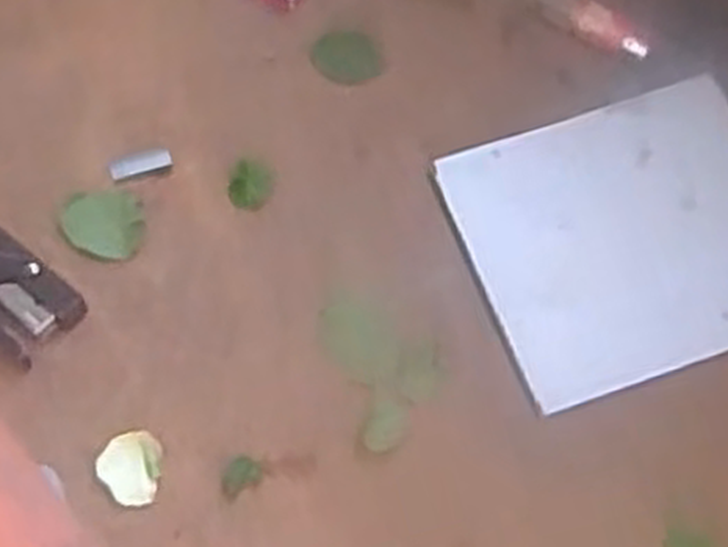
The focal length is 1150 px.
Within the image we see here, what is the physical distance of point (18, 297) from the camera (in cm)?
59.5

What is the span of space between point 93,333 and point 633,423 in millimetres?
289

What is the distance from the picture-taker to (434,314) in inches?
24.25

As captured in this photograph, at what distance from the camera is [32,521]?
351 millimetres

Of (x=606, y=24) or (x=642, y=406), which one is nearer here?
(x=642, y=406)

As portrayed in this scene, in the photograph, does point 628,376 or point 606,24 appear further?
point 606,24

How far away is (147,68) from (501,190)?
218mm

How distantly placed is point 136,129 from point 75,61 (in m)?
0.061

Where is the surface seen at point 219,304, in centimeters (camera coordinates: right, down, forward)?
(-7.8, 1.7, 61.9)

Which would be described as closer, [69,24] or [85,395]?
[85,395]

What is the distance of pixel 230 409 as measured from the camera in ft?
1.953

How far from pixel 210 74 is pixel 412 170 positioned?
133 millimetres

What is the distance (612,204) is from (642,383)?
104mm

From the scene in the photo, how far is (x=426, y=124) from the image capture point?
0.659m

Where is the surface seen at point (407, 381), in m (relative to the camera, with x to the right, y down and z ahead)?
(0.023, 0.057, 0.602)

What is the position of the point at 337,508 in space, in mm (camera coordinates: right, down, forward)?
(-14, 120, 581)

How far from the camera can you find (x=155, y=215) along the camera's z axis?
63.4 centimetres

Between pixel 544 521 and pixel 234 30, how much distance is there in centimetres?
33.5

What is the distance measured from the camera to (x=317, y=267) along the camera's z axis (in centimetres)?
62.9

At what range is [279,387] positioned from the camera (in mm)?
601

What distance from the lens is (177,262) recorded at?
62.6 centimetres
